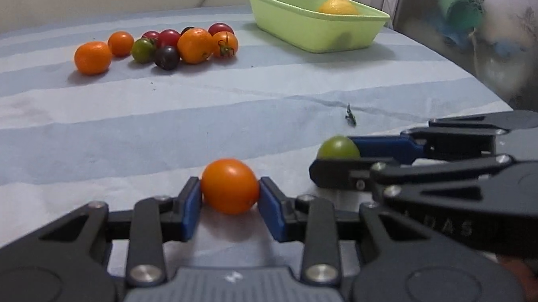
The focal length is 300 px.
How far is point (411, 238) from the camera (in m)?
0.069
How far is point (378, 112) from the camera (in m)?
0.248
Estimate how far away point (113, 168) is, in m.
0.173
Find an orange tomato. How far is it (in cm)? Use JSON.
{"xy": [230, 186], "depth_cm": 13.9}
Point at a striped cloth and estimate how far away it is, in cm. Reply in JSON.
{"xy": [26, 120], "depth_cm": 20.1}
